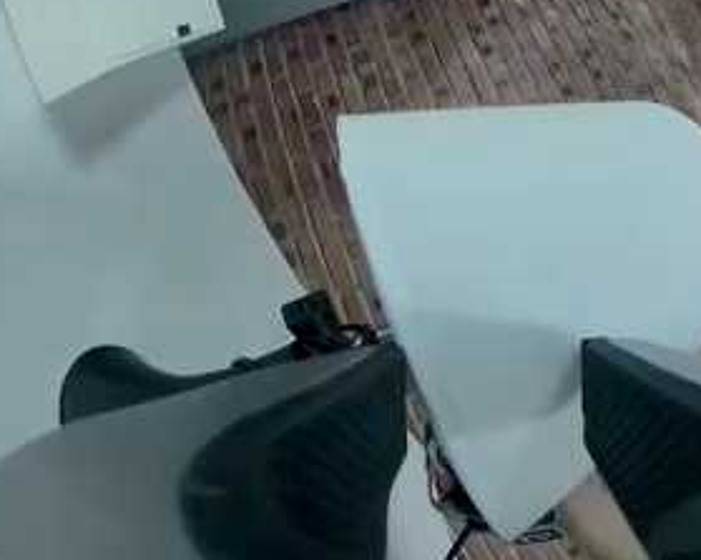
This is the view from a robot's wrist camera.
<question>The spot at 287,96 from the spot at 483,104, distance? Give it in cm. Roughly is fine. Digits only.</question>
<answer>56</answer>
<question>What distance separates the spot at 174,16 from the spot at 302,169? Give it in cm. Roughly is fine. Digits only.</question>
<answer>71</answer>
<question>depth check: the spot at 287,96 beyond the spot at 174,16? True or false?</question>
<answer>true</answer>
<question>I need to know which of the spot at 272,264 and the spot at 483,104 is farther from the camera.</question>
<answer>spot at 483,104</answer>
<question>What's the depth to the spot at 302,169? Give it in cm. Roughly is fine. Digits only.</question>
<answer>103</answer>
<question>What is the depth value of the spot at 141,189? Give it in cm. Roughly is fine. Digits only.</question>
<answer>35</answer>
